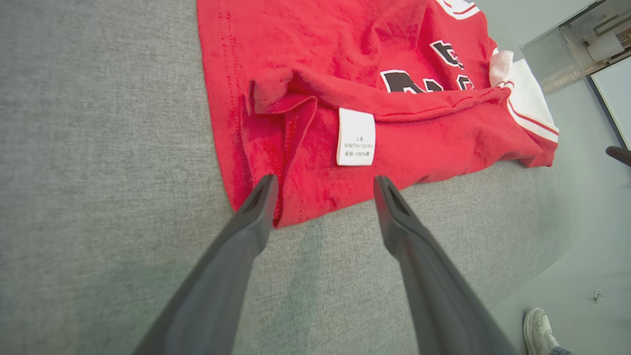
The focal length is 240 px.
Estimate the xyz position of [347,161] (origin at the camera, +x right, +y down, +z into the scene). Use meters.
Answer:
(0.018, -0.004, 0.136)

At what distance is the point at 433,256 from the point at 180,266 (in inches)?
4.13

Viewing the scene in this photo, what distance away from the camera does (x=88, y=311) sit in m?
0.090

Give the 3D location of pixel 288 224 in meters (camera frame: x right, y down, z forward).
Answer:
(-0.014, 0.030, 0.128)

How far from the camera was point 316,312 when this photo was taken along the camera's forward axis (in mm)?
134

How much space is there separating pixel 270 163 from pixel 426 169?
109 millimetres

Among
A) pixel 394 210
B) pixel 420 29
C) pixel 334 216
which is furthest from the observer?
pixel 420 29

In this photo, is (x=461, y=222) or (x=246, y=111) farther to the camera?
(x=461, y=222)

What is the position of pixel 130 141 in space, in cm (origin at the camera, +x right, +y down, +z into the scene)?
(-8.5, -1.3, 10.7)

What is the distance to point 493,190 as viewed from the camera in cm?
24.4

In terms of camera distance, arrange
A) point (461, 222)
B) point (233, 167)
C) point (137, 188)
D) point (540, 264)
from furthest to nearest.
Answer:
1. point (540, 264)
2. point (461, 222)
3. point (233, 167)
4. point (137, 188)

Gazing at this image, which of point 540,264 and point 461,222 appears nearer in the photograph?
point 461,222

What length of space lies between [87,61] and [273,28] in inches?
4.12

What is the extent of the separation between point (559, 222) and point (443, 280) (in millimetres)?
421

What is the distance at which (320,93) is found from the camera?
0.128m

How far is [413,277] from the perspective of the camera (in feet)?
0.223

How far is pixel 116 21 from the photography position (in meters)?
0.117

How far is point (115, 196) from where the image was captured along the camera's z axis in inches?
3.96

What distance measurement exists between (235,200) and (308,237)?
46mm

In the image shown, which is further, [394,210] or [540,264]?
[540,264]

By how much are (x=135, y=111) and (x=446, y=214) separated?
224mm

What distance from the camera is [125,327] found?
94 millimetres

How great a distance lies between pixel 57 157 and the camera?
9.4 cm
